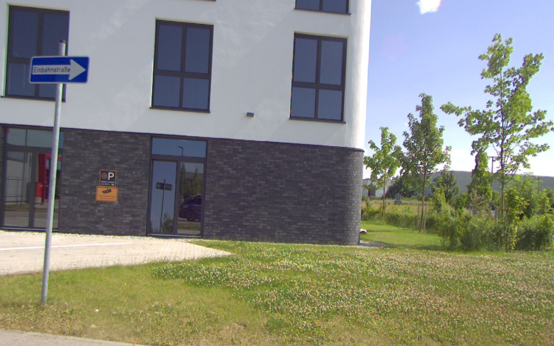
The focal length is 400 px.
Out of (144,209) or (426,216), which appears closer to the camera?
(144,209)

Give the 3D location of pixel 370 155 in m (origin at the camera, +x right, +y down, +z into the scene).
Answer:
(6.32, -1.11, 28.59)

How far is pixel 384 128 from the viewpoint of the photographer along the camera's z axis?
28289 mm

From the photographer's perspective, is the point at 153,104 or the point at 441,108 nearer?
the point at 153,104

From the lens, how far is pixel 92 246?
8.26 meters

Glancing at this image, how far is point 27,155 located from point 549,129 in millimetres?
16378

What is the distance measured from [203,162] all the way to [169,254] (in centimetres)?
439

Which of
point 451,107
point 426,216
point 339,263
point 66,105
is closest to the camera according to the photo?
point 339,263

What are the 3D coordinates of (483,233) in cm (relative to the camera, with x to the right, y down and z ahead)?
(618, 176, 1268)

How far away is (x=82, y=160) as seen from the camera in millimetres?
10967

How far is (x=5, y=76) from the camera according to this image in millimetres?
10961

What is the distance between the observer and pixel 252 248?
9.33 metres

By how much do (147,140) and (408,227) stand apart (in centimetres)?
1408

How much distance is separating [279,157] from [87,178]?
558 cm

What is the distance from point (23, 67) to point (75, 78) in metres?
0.71

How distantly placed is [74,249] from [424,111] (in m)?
18.2

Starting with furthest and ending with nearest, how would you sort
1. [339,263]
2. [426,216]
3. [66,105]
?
1. [426,216]
2. [66,105]
3. [339,263]

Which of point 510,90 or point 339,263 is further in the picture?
point 510,90

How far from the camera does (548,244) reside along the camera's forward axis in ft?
44.4

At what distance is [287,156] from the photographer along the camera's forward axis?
12.2 m

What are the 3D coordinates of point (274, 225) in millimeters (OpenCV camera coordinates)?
(-99, 1511, 12070)

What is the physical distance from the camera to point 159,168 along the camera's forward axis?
11.9m

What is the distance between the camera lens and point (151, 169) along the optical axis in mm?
11751
